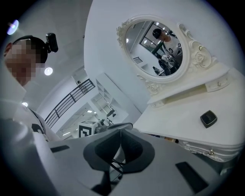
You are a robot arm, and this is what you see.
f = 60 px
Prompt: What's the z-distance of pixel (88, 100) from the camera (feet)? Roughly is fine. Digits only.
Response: 10

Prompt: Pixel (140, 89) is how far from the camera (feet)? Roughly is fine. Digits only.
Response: 3

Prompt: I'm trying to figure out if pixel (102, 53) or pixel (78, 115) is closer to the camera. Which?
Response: pixel (102, 53)

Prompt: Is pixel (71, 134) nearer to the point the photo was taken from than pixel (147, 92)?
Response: no

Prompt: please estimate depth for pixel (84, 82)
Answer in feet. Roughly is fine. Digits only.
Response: 11

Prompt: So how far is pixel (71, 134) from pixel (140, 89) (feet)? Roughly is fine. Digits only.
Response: 21

